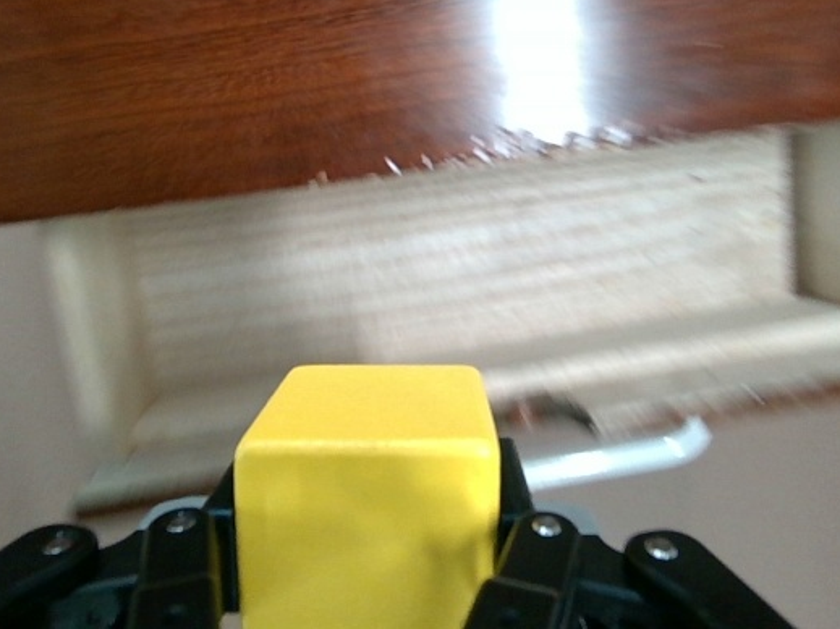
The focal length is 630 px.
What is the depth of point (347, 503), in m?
0.12
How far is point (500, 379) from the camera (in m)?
0.26
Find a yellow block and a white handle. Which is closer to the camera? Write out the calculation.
Yellow block: at (366, 463), depth ≈ 11.9 cm
White handle: at (672, 450), depth ≈ 27.6 cm
Compare the depths: 11.9 < 27.6
Closer to the camera: yellow block
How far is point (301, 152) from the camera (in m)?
0.18
